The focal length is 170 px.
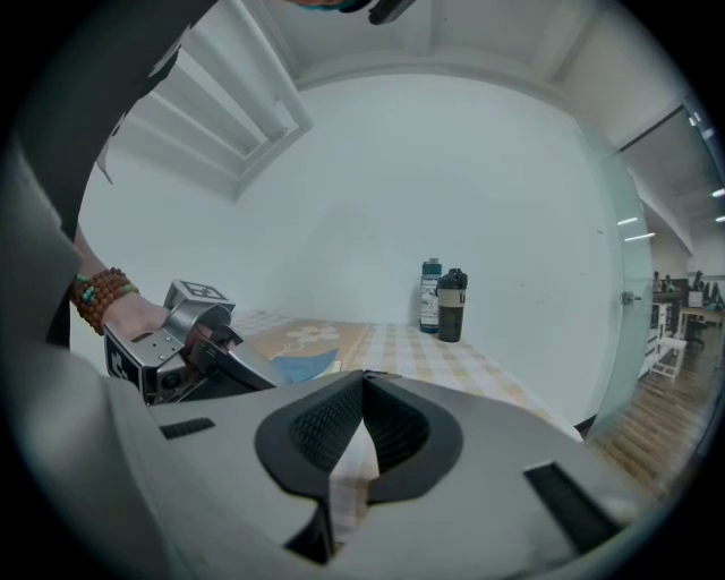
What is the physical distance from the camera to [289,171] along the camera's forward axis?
81.7 cm

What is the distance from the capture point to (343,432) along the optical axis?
76 millimetres

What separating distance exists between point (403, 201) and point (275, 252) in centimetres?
67.8

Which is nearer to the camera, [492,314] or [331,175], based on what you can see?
[492,314]

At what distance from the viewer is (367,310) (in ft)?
2.38

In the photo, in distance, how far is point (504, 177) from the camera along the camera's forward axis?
595mm

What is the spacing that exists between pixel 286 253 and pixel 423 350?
756mm

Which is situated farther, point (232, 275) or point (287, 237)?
point (232, 275)

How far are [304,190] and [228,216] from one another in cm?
56.0

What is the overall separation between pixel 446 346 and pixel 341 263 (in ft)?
1.74

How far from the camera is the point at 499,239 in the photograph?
24.07 inches

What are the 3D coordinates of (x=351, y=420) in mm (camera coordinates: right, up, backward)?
(-7, -77, -83)

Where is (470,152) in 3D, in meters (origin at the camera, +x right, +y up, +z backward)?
(0.524, 0.662, -0.626)

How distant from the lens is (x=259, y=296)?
0.85 m

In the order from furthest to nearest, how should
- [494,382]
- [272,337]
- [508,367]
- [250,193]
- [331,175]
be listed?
1. [250,193]
2. [331,175]
3. [508,367]
4. [272,337]
5. [494,382]

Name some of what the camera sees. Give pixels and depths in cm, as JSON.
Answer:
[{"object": "flask", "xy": [452, 306], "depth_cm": 45.0}, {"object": "bottle", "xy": [429, 297], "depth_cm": 57.0}]

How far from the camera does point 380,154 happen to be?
71.4 cm

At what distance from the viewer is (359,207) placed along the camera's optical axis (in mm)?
732
